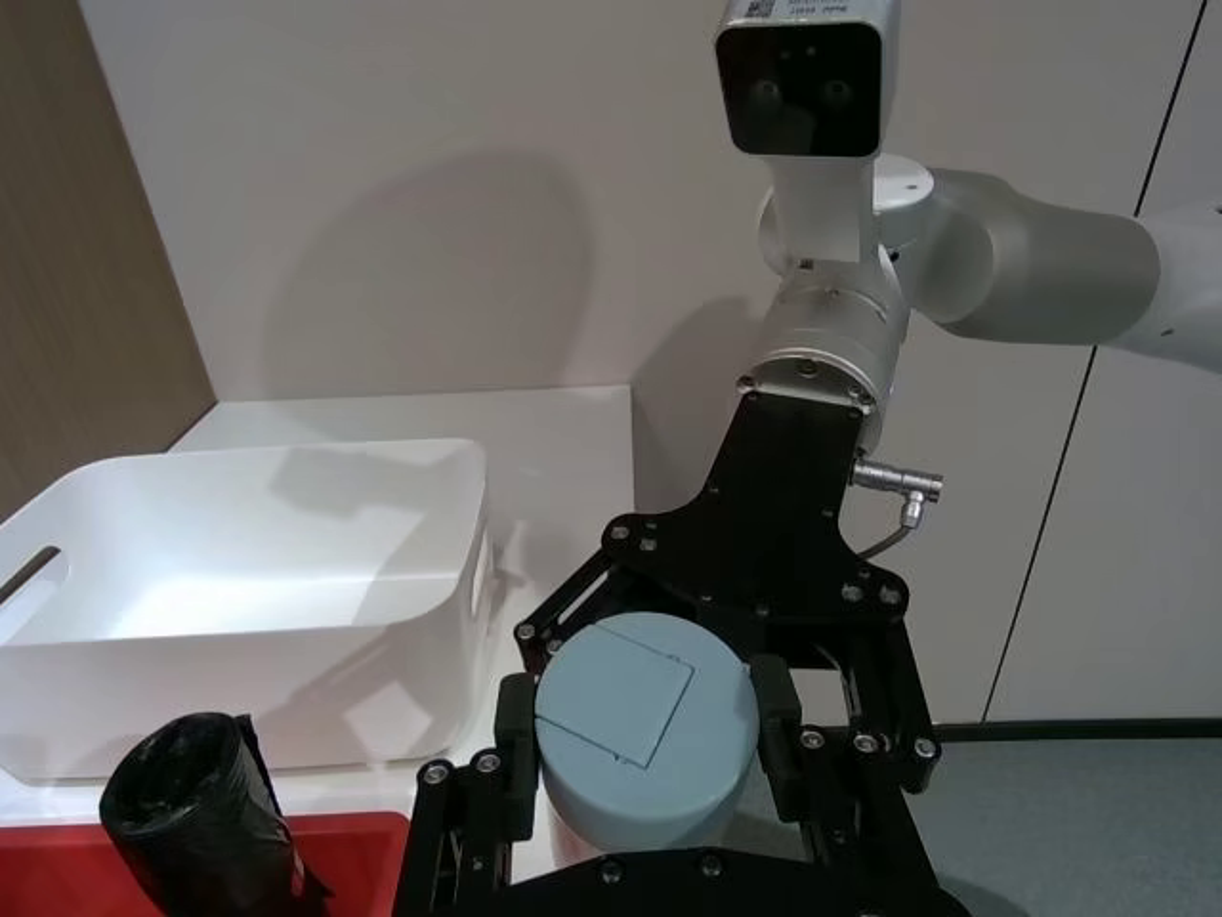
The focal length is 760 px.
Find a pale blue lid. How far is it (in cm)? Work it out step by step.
Location: (646, 717)
Edge pixels: (537, 732), (757, 732)
Size in the image = 757 - 537 = 220 px
Physical size: about 4.9 cm
Depth = focal length * physical size / size in the image = 760 * 4.9 / 220 = 16.9 cm
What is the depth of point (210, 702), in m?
0.398
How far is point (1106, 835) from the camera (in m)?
1.057
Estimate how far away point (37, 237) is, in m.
0.616
